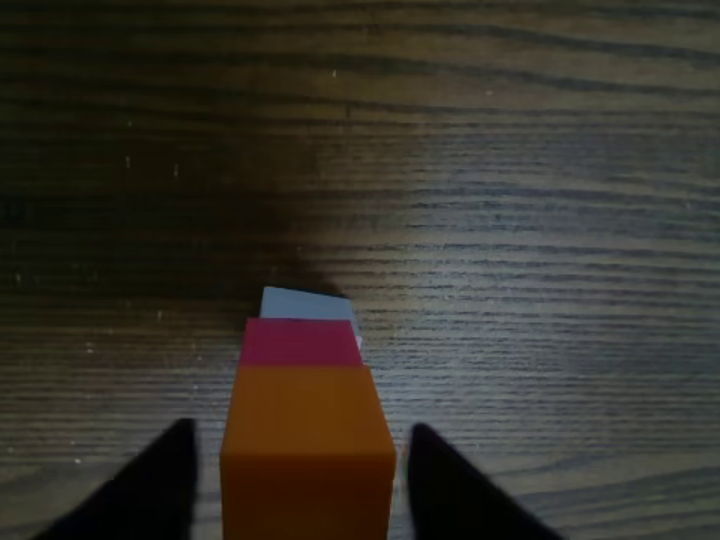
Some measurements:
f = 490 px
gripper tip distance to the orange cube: 30 mm
